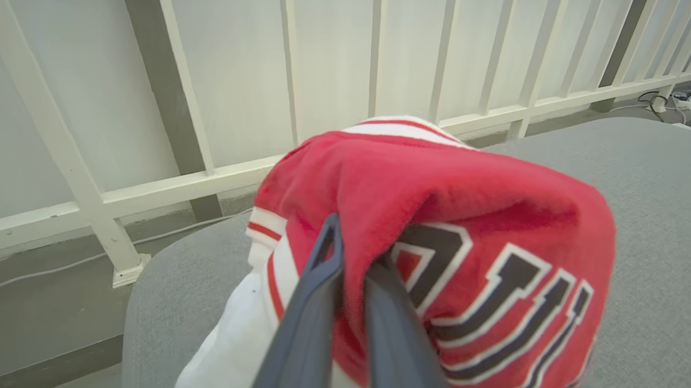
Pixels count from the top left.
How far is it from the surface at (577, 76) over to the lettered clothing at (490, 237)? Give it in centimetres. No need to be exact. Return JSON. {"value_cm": 138}
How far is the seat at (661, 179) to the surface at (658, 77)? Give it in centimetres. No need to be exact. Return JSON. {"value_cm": 147}
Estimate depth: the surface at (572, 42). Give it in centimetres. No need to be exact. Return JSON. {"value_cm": 101}
